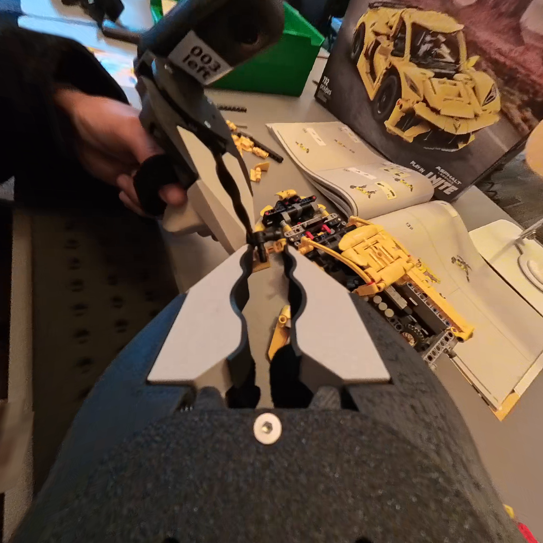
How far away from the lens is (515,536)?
0.129 feet

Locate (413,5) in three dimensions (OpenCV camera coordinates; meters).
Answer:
(0.220, -0.413, 0.354)

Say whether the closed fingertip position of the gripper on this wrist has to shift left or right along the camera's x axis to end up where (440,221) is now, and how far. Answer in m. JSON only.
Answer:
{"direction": "right", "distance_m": 0.255}

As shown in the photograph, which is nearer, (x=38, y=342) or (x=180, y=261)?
(x=38, y=342)

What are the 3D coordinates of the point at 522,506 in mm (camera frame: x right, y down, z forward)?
(213, 200, 193)

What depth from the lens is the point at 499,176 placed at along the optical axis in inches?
87.62

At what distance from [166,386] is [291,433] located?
0.117 ft

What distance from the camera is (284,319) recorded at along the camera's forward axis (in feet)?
0.720

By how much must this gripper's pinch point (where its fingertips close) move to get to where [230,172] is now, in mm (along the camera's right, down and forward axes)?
(-32, -63, 28)

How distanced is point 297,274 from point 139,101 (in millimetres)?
449

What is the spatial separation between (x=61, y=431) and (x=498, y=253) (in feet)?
1.862

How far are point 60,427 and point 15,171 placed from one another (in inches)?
9.57

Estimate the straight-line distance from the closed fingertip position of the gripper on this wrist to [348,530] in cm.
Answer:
12.9

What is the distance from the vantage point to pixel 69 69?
19.0cm

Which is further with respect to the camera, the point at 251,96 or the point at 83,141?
the point at 251,96

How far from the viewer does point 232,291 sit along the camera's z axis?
0.312 feet

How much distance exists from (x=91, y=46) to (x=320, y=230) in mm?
562

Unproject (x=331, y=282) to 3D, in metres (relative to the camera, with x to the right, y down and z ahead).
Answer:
(0.026, 0.005, 0.100)

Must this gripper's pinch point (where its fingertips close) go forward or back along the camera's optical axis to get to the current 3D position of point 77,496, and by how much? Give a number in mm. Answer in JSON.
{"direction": "back", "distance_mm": 112}

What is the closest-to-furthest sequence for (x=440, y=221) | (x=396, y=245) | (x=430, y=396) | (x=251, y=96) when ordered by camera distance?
(x=430, y=396)
(x=396, y=245)
(x=440, y=221)
(x=251, y=96)

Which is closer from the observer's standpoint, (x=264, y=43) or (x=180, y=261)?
(x=264, y=43)

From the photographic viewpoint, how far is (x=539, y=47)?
283 millimetres

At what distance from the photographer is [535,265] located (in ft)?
1.208

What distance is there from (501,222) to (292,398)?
0.519 metres

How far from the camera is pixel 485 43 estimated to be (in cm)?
31.4

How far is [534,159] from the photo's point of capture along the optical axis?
0.292m

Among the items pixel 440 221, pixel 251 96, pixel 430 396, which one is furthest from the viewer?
pixel 251 96
